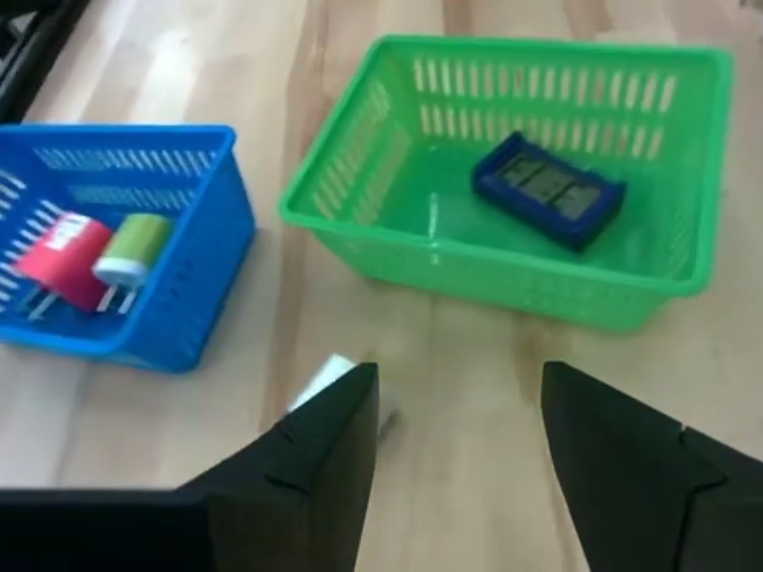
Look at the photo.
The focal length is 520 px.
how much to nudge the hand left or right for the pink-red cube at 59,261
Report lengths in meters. Left: 0.178 m
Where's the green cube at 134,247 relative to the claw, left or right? Left
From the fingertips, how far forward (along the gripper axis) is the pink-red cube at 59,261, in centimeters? Approximately 13.3 cm
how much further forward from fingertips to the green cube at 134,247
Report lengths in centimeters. Approximately 13.4 cm
